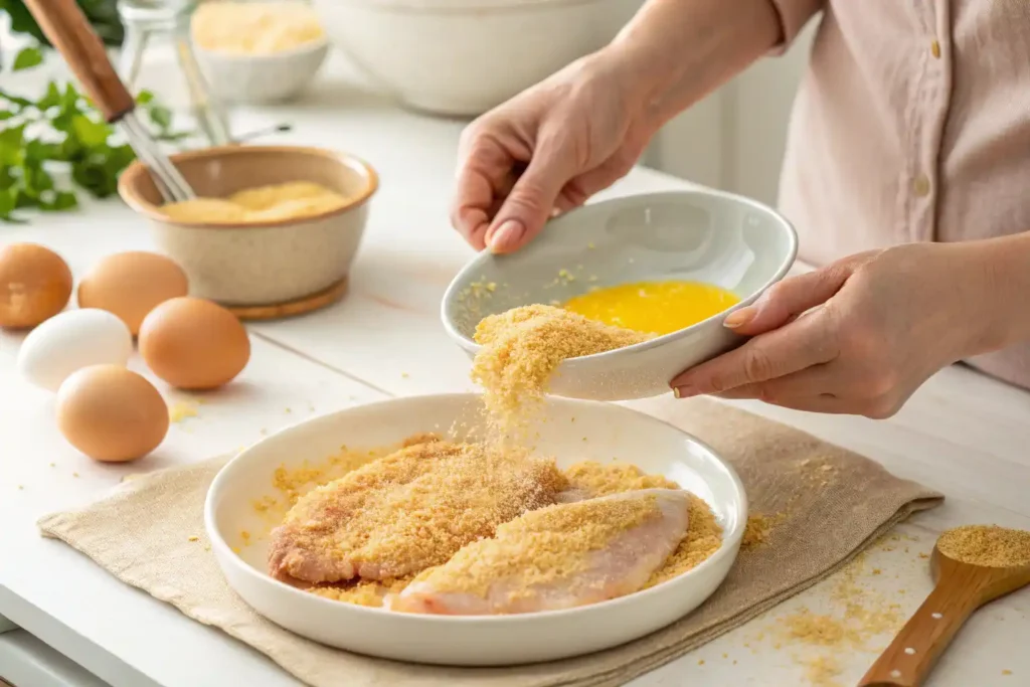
**Question:** How long does the chicken breast seen at 557,557 measure from end to end?
**Answer:** 13.6 cm.

**Question:** What's the physical length of the white egg seen at 73,346?
**Answer:** 6.2 cm.

**Question:** What is the longest dimension of the ceramic bowl with wooden rim seen at 265,242?
**Answer:** 13.7 cm.

**Question:** Determine whether the white egg seen at 73,346 or the breadcrumb pile seen at 533,356 is closer to the camera.
**Answer:** The breadcrumb pile.

**Question:** what is distance of the ceramic bowl with wooden rim seen at 265,242 to the camera
**Answer:** 118.9 cm.

**Question:** what is distance of the chicken breast seen at 557,557 to the camera
**Answer:** 90.3 cm.

